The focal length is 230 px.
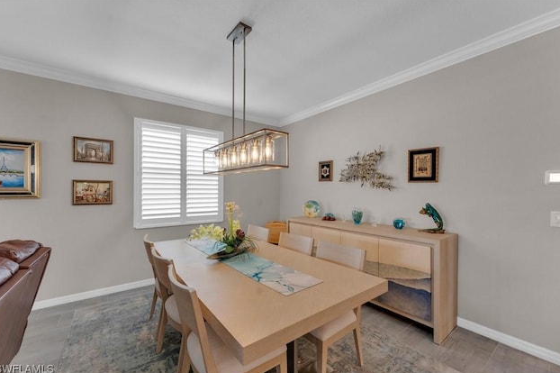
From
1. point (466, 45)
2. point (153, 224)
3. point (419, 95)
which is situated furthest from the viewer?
point (153, 224)

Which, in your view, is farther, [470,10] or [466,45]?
[466,45]

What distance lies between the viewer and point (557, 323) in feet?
6.06

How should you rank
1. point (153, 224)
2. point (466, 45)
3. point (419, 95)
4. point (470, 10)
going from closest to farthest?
point (470, 10) → point (466, 45) → point (419, 95) → point (153, 224)

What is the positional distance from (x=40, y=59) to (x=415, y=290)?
4585 mm

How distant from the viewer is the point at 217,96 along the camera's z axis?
3.49 meters

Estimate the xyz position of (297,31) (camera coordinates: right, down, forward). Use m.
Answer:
(0.16, -1.37, 2.07)

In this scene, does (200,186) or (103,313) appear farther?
(200,186)

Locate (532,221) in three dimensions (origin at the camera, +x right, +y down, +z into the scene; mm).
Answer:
(2148, 295, 1969)

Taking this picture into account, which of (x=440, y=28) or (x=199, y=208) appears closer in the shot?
(x=440, y=28)

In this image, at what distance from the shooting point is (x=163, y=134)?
3.48 meters

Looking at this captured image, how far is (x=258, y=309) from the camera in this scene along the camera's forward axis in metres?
1.21

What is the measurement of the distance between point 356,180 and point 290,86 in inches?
63.0

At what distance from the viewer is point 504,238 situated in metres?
2.09

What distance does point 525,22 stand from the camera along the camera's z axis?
1940 mm

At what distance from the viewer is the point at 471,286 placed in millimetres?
2273

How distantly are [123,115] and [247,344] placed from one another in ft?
11.2

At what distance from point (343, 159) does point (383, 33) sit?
171cm

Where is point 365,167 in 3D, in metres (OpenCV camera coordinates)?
(1.17, -0.26, 3.16)

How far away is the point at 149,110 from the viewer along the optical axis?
11.0ft

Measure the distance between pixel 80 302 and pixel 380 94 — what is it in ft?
15.0

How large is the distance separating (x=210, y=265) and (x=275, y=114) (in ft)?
10.5

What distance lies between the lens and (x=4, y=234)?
250 cm
